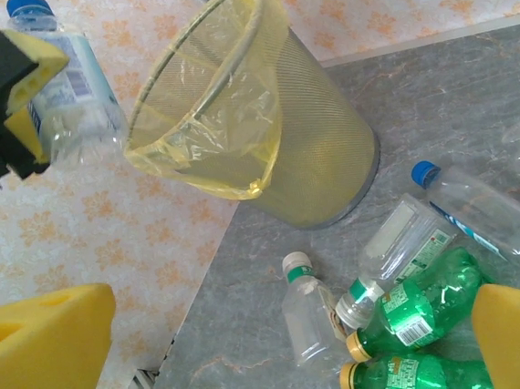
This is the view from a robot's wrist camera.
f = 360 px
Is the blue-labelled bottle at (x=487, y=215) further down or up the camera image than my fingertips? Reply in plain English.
In the camera image, the blue-labelled bottle at (x=487, y=215) appears further up.
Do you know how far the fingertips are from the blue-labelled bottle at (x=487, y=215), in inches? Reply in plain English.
The blue-labelled bottle at (x=487, y=215) sits 12.2 inches from the gripper's fingertips.
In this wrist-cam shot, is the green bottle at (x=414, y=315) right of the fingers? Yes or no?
Yes
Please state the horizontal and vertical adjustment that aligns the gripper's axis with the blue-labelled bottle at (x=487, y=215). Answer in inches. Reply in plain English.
The in-plane displacement from the gripper axis to the blue-labelled bottle at (x=487, y=215) amounts to 7.3 inches to the right and 4.6 inches down.
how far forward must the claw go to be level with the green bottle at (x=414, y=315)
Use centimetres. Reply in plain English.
Along where the gripper points, the separation between its tips and the green bottle at (x=414, y=315) is 17.1 centimetres.
